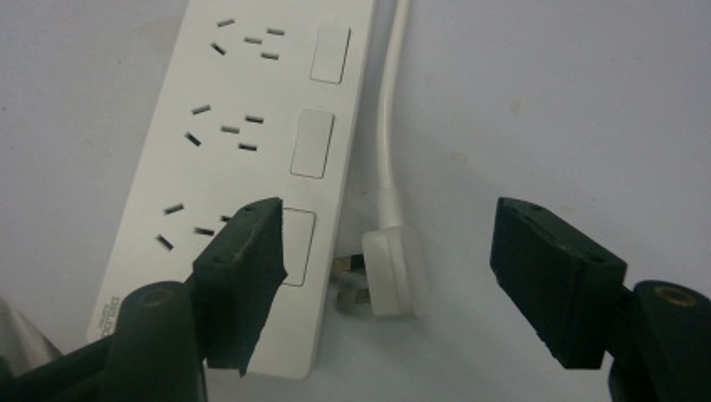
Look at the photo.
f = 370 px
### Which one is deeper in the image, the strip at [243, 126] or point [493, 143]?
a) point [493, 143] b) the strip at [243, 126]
a

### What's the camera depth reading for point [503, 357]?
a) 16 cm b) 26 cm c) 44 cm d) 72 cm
a

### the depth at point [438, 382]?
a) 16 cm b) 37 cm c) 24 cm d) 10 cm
a

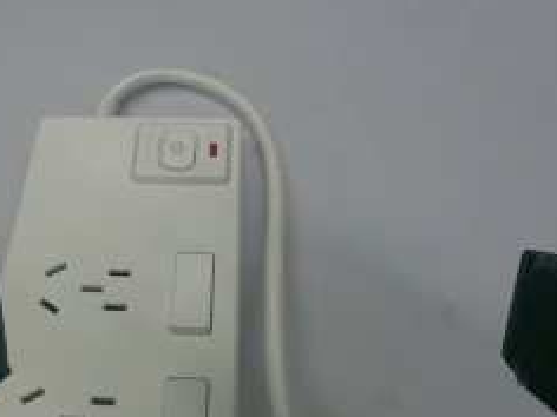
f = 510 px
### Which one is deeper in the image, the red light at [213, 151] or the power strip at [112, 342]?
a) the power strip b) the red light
b

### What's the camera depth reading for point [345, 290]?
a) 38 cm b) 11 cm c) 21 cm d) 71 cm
c

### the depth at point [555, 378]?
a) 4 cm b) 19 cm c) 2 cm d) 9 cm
d

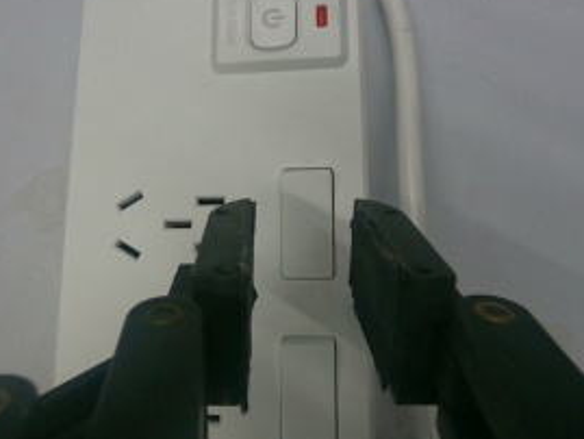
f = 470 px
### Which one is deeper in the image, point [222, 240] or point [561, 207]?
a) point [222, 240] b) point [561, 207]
b

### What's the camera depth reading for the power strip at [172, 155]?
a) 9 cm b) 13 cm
b

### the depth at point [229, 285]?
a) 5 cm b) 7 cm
b

